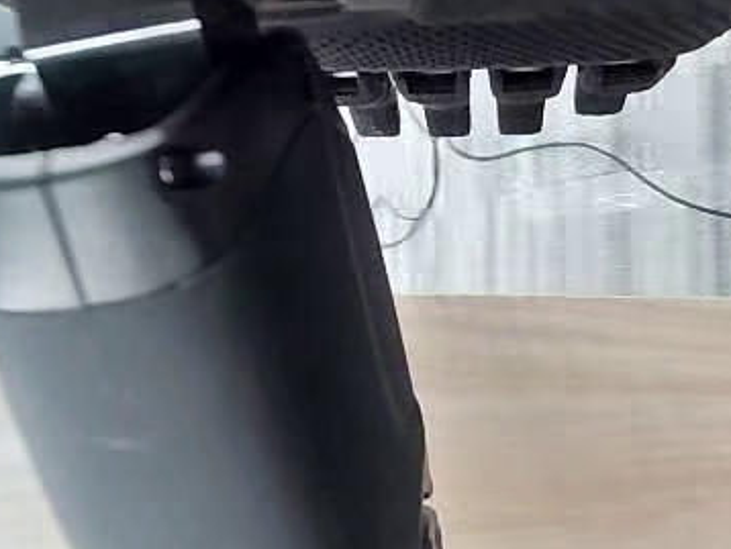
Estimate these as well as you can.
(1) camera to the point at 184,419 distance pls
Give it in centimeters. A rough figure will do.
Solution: 5 cm.
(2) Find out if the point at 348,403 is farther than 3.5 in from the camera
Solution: No.
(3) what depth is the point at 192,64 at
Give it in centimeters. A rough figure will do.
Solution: 5 cm.
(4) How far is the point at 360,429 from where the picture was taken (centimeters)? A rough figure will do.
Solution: 6 cm.
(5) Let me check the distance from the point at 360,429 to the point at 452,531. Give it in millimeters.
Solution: 166 mm.
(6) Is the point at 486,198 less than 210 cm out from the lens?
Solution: Yes.
